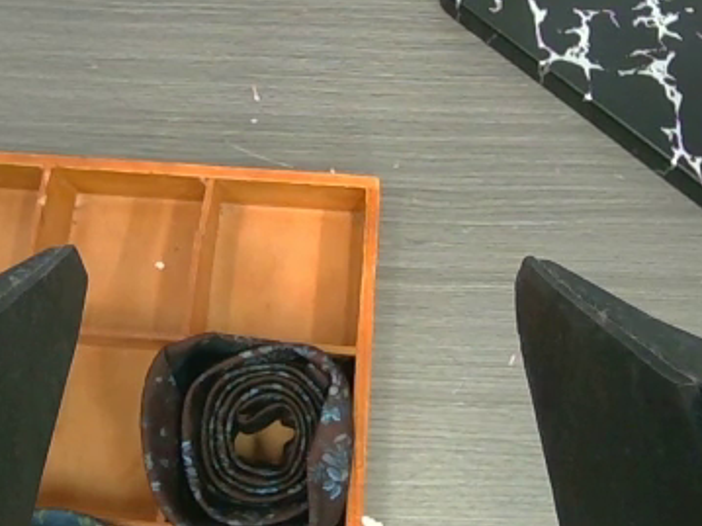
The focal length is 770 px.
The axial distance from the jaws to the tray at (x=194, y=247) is 13.8 cm.
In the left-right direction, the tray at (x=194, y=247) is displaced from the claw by 5.6 cm to the left.
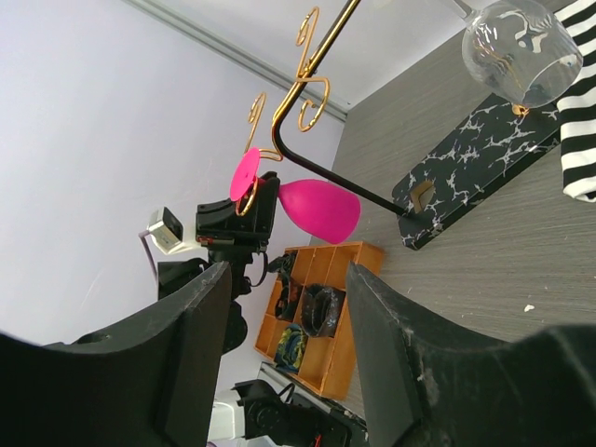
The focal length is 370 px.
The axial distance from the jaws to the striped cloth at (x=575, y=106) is 27.7 cm.
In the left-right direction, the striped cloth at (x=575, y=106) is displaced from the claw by 31.5 cm to the right.
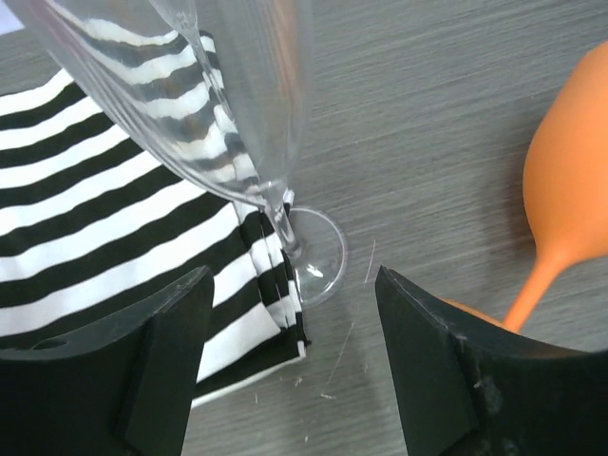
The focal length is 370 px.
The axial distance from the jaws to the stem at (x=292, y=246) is 5.2 cm.
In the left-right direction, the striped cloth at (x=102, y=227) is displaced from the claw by 13.4 cm to the left.
